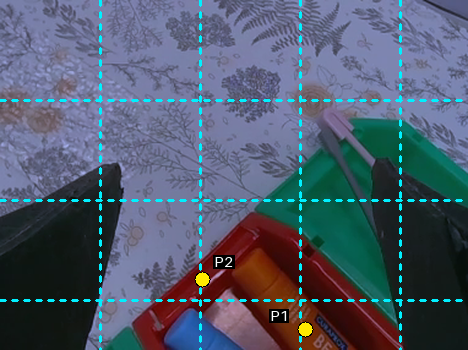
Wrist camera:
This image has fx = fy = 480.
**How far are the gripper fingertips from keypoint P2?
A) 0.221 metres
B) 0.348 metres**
A) 0.221 metres

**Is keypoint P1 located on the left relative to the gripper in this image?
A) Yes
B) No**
B) No

